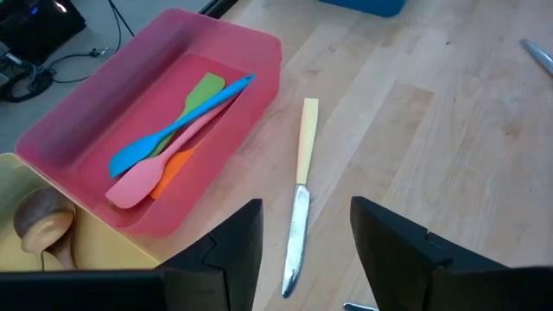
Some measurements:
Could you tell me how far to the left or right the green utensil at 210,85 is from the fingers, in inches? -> Left: 4.1 inches
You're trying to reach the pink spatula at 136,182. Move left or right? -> Left
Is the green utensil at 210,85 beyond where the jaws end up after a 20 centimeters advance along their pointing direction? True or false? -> True
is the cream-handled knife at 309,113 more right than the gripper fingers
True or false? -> True
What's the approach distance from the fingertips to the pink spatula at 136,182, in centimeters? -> 18.4 centimeters
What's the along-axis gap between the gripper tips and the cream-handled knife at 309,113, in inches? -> 9.0 inches
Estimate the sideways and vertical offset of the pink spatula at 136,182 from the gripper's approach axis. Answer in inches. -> Left: 6.6 inches / down: 3.0 inches
